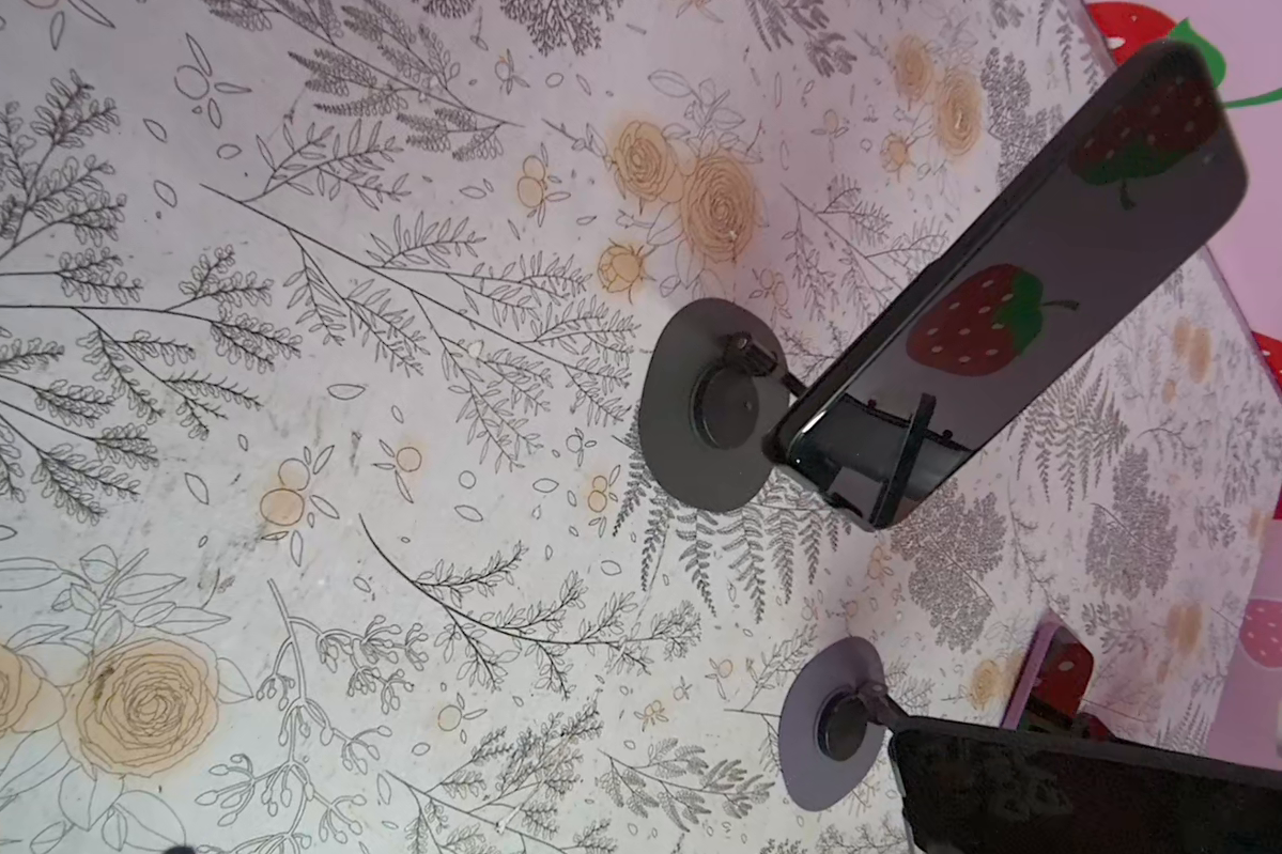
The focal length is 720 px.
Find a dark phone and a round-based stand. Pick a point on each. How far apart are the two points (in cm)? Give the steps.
Dark phone: pixel (1139, 180), depth ≈ 20.4 cm
Round-based stand: pixel (832, 741), depth ≈ 35.4 cm
Gap in the image plane ≈ 20.6 cm
Depth gap = 35.4 − 20.4 = 15.0 cm
Total distance = √(gap in the image plane² + depth gap²) = √(20.6² + 15.0²) = 25.5 cm
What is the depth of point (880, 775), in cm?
38.9
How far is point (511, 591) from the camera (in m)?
0.260
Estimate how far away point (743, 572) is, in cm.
31.9
